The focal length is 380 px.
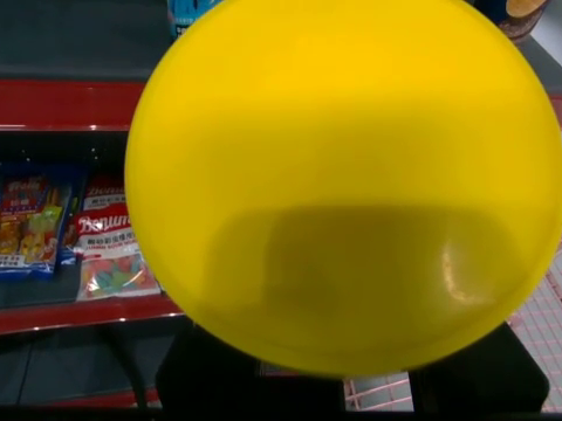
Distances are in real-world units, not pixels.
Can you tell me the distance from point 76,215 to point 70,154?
0.14 meters

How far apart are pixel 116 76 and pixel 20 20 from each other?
129 mm

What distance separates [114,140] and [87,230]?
19.4cm

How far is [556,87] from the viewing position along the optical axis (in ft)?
1.41

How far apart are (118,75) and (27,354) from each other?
904 mm

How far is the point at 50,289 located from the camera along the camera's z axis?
0.65 metres

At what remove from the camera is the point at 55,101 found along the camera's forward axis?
0.32 m

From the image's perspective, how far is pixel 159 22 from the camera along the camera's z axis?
39.6 centimetres

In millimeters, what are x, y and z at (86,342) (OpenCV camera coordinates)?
(-481, 327, 973)

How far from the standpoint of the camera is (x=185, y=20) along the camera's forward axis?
30.3cm

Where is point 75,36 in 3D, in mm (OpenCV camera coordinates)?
(-187, -159, 358)

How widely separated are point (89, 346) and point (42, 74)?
839mm

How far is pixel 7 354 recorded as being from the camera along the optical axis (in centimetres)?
94.2

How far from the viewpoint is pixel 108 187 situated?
2.510 feet

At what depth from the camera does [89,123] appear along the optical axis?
0.33 m

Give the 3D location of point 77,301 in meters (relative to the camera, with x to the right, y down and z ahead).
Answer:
(-0.331, 0.149, 0.643)

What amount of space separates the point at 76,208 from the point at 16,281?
0.15 metres

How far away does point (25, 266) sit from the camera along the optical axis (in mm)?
641
